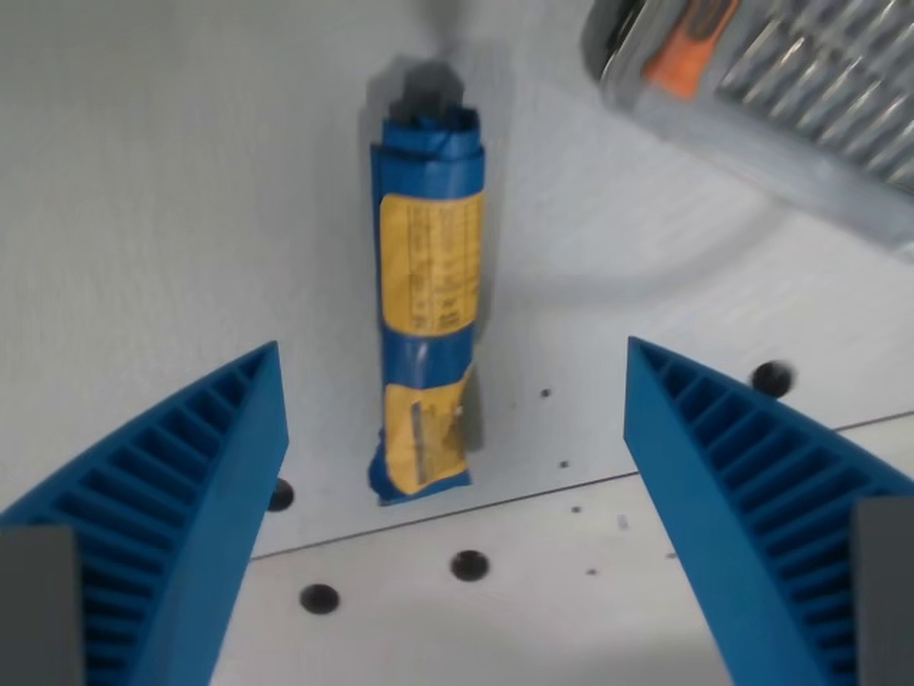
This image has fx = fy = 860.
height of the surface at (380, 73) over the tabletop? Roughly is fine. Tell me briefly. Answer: Its height is 0 cm.
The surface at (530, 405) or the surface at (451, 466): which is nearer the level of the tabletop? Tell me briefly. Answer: It's the surface at (530, 405).
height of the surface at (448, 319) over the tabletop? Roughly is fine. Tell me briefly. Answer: It's 3 cm up.
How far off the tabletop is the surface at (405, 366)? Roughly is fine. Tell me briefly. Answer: It's 3 cm up.
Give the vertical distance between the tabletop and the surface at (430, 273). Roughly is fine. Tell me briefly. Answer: It's 3 cm up.
